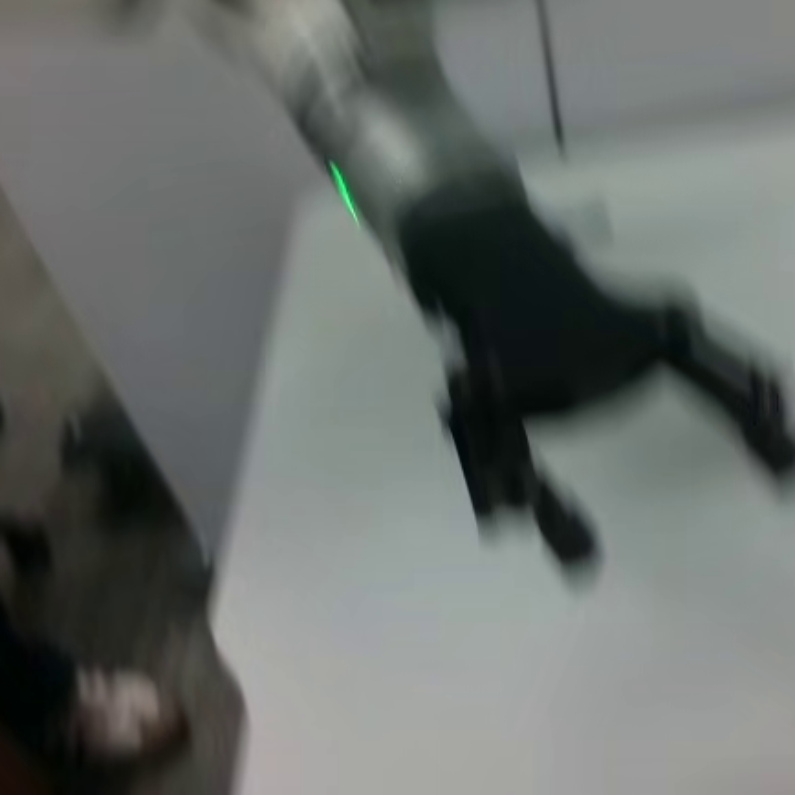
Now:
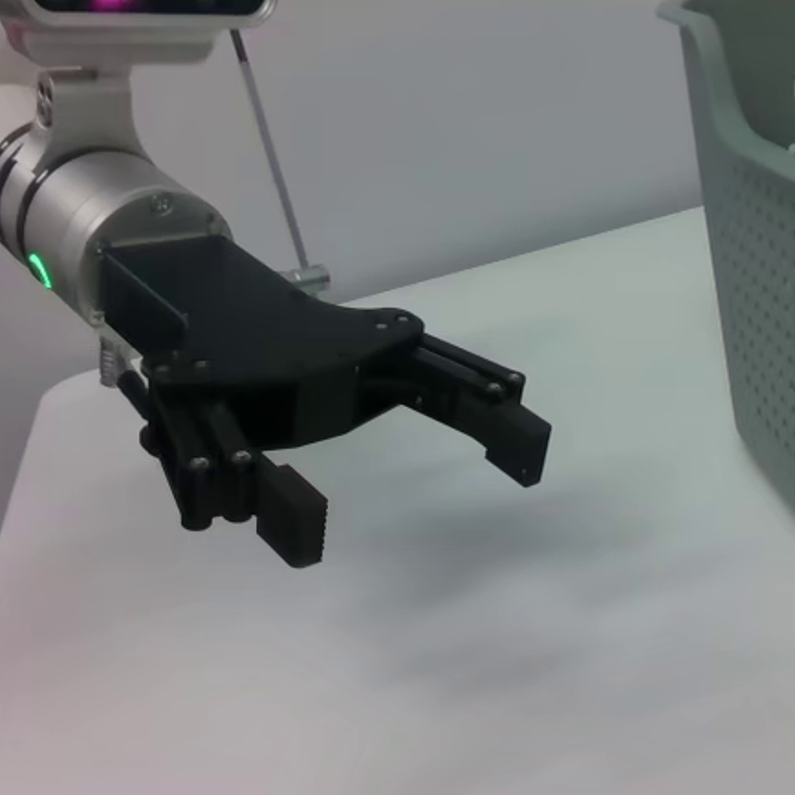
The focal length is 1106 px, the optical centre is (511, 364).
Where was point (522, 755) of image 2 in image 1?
[724, 700]
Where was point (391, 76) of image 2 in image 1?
out of view
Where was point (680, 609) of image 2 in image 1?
out of view
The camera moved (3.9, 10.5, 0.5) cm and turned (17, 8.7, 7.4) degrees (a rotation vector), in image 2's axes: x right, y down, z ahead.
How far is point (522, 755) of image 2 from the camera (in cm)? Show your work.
Same point in image 1: (724, 700)
Lens distortion: small
Without the rotation = (724, 700) rotated by (-17, -8.7, -7.4) degrees = (640, 1068)
Shift in y = 1068 - 755 = 313 px
Pixels from centre = 1068 - 364 = 704 px
Depth = (focal length * move down - pixels from centre * move ahead) / shift = (1106 * 10.5 - 704 * 0.5) / 313 = (11613 - 352) / 313 = 11261 / 313 = 36.0 cm
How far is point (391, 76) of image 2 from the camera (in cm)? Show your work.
Same point in image 1: out of view, so can't triangulate
Estimated depth ≈ 72.9 cm
